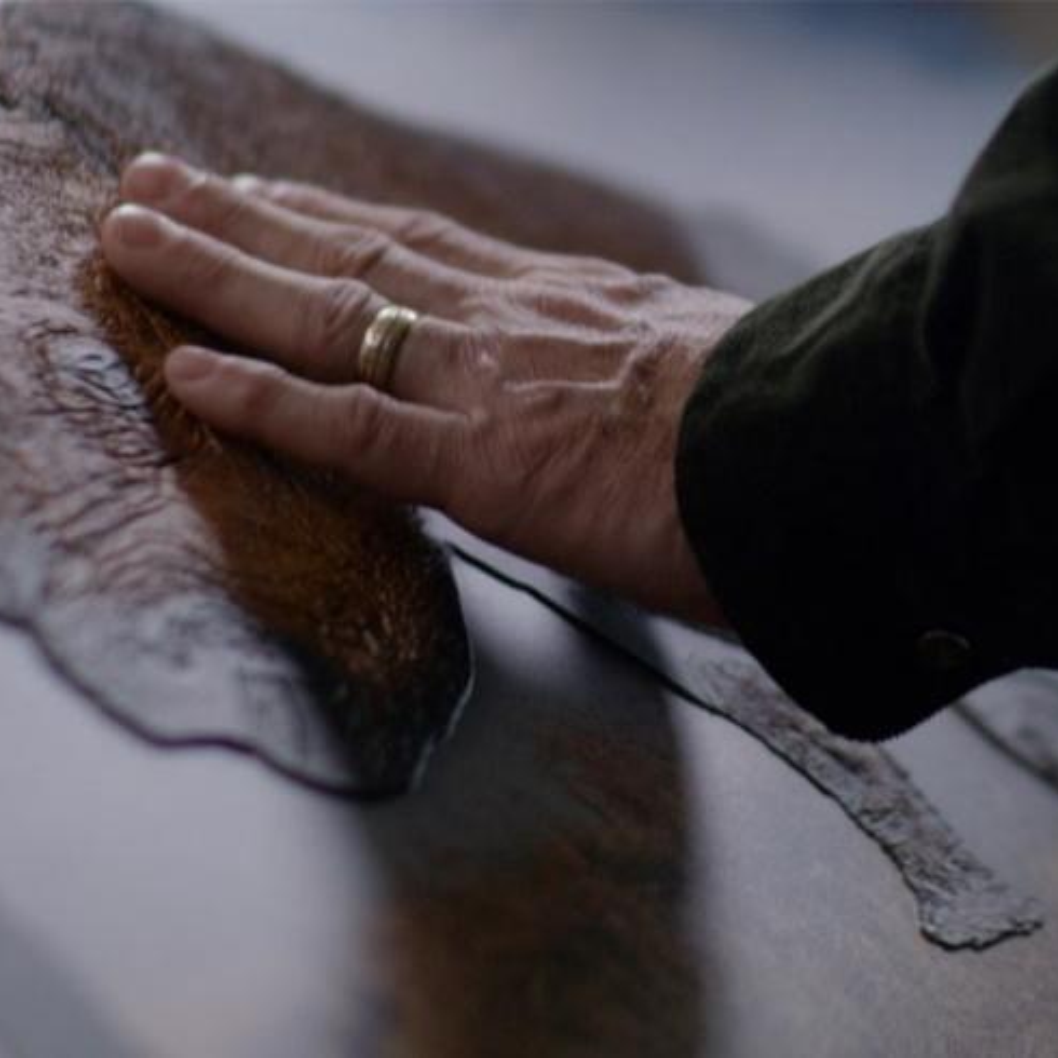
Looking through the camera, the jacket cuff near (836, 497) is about 61.7 cm away.
